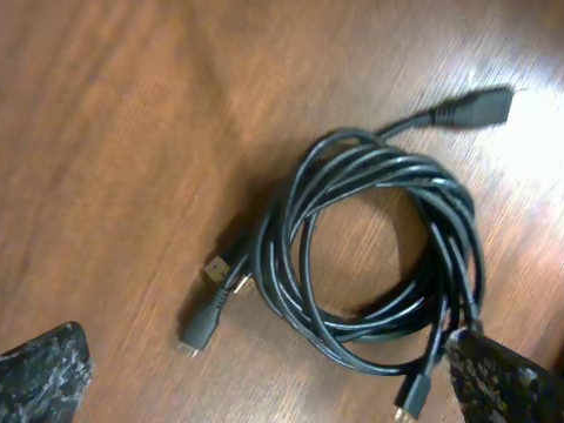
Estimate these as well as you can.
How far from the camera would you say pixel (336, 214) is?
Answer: 0.218m.
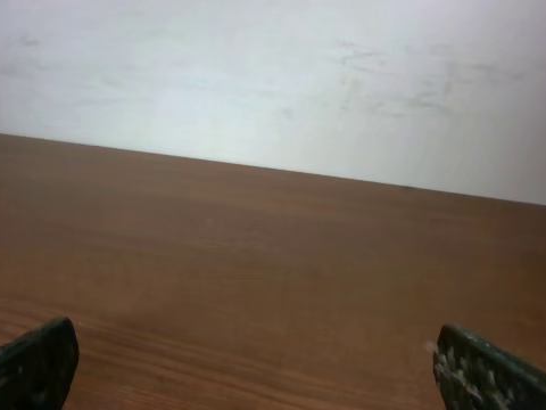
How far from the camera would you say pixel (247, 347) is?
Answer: 0.306m.
